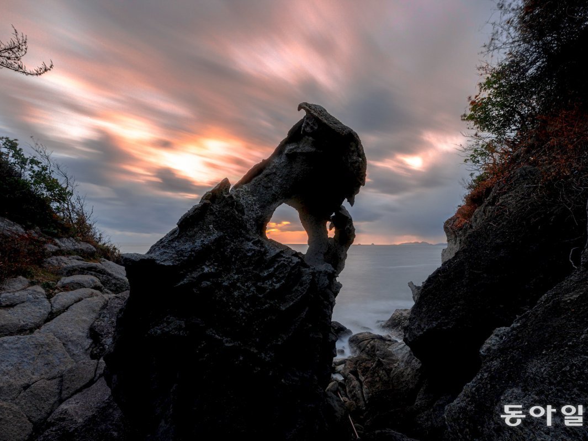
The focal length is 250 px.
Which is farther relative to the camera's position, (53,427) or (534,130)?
(534,130)

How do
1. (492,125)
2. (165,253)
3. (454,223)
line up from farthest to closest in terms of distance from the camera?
(454,223)
(492,125)
(165,253)

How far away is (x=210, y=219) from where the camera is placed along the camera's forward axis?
5139 mm

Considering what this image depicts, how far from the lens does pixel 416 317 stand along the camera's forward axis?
6167mm

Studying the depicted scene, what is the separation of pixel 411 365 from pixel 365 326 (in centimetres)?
1761

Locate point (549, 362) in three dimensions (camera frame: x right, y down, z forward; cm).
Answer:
(259, 143, 254)

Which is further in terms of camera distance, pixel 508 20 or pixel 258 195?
pixel 508 20

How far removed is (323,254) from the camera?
9.06 meters

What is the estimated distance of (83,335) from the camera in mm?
7093

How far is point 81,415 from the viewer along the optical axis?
4.98 meters

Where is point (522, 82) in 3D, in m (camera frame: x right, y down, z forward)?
(7.95, -4.81, 8.76)

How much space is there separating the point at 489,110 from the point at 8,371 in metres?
17.2

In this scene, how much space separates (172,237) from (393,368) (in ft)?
25.8

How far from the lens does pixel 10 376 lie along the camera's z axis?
5422 millimetres

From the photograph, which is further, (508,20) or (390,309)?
(390,309)

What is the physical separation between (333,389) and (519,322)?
722cm

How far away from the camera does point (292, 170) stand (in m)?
6.91

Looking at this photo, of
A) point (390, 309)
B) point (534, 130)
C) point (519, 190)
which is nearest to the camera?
point (519, 190)

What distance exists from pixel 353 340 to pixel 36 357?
43.4 feet

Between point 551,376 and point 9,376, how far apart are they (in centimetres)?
921

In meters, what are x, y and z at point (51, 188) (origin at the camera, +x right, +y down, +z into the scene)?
(-13.00, -1.72, 13.67)

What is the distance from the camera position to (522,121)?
373 inches

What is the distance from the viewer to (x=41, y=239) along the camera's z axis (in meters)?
11.0
